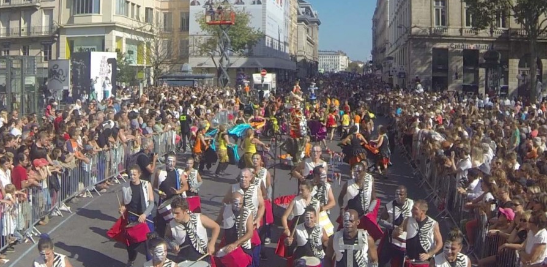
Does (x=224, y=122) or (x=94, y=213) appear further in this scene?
(x=224, y=122)

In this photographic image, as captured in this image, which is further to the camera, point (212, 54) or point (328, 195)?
point (212, 54)

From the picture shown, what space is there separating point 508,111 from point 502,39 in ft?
88.3

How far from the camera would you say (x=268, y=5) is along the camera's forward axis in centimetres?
7155

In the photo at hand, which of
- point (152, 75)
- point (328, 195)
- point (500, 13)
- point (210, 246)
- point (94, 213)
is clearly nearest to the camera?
point (210, 246)

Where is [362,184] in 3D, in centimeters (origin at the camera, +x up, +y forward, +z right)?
(-69, 928, 122)

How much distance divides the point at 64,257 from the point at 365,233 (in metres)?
3.14

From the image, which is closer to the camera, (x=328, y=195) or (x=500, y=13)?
(x=328, y=195)

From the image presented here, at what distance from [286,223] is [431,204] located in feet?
21.4

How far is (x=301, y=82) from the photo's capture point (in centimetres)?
7721

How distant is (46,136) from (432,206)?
776 cm

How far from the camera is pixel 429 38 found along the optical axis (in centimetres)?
5091

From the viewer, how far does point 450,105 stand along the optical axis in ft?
95.4

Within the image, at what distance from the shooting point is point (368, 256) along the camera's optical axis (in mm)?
7343

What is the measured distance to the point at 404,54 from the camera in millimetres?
57227

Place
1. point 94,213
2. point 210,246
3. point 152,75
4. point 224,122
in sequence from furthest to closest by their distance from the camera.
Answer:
point 152,75 > point 224,122 > point 94,213 > point 210,246

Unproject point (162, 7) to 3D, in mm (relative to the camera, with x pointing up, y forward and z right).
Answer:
(12484, 67273, -10972)

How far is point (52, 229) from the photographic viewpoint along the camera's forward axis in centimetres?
1171

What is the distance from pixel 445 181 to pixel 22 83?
20.0 metres

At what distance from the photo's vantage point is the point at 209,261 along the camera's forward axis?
7485 millimetres

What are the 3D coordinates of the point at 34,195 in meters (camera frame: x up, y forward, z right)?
(-1.04, 11.46, -4.02)

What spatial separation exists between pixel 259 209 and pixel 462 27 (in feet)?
150

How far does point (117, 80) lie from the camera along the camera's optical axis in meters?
47.3
